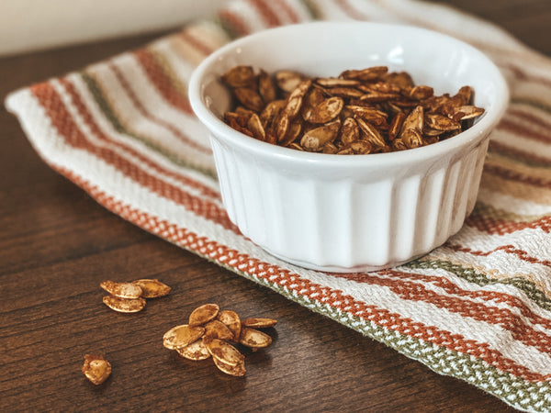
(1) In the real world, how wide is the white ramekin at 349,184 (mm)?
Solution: 93 millimetres
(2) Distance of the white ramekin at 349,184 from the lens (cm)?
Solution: 30.4 centimetres
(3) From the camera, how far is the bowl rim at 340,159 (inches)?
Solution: 11.7 inches
